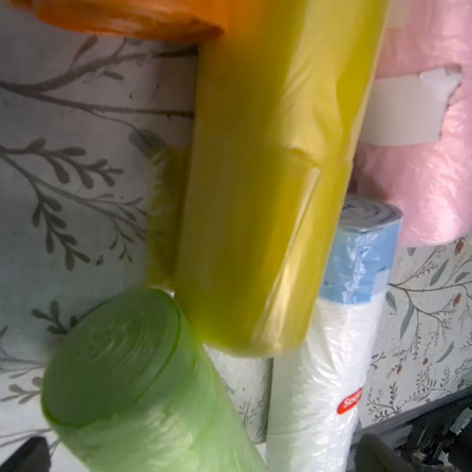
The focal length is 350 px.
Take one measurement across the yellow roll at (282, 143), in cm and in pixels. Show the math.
Real size ~ 4.5 cm
Edges: (195, 122), (352, 161)
Size in pixels = sqrt((352 - 195)**2 + (161 - 122)**2) = 162 px
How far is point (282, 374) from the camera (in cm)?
16.6
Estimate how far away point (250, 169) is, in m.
0.090
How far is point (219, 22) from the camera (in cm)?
7.6
